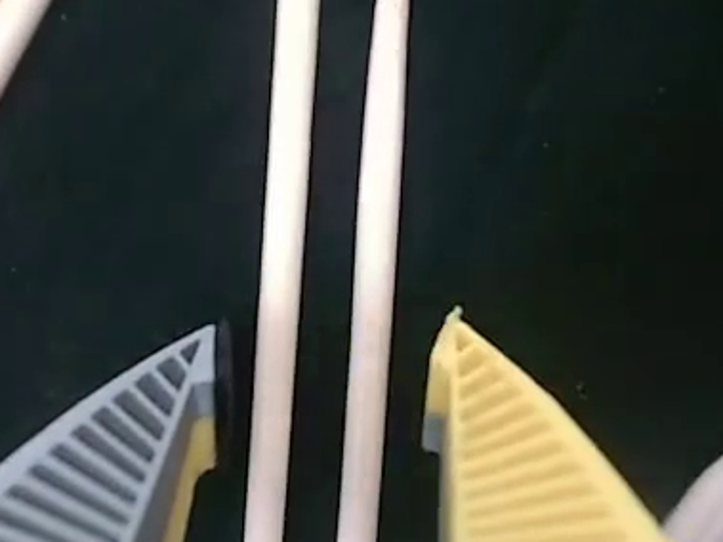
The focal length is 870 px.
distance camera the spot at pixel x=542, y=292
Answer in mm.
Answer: 147
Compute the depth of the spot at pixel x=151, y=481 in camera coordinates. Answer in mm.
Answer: 100
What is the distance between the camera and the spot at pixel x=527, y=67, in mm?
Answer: 139
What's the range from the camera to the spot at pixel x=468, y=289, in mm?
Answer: 145
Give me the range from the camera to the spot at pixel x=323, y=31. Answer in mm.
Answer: 135
